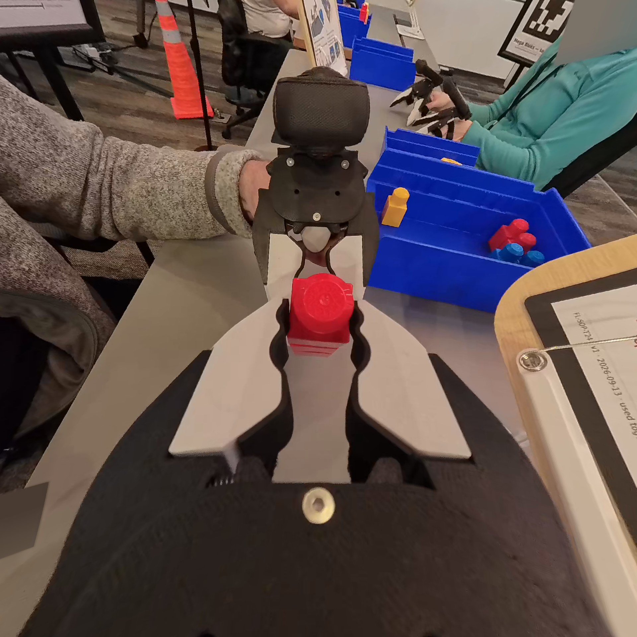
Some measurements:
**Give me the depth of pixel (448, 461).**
62 mm

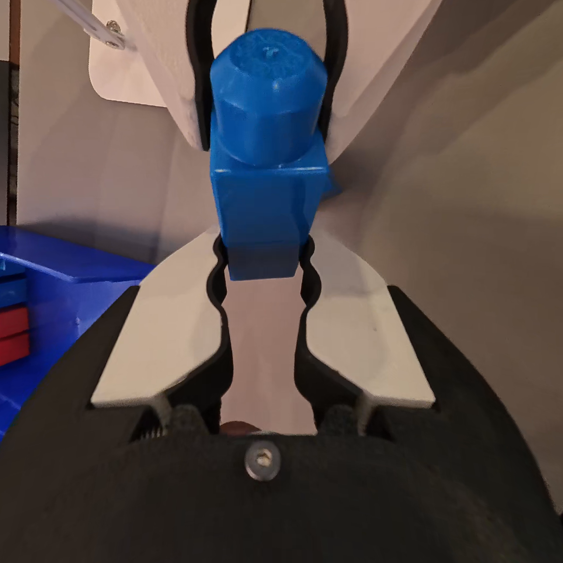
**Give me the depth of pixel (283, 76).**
57 mm

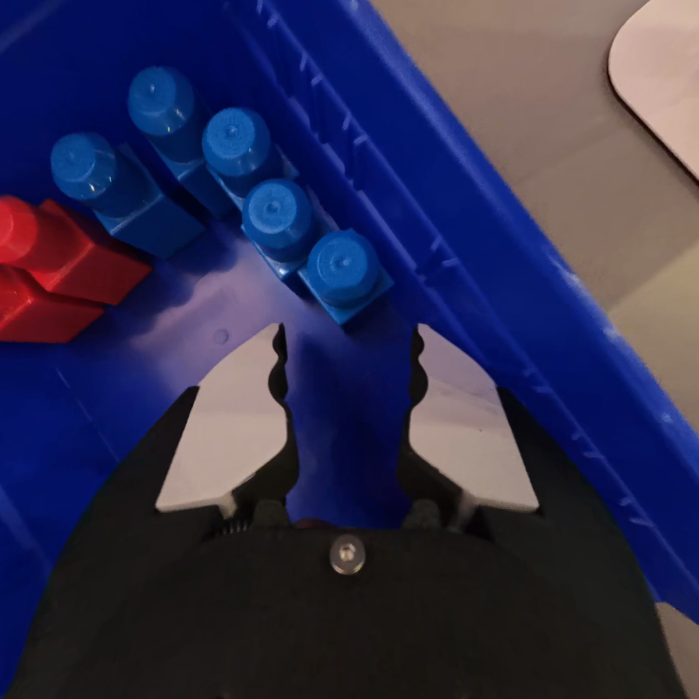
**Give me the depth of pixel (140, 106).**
111 mm

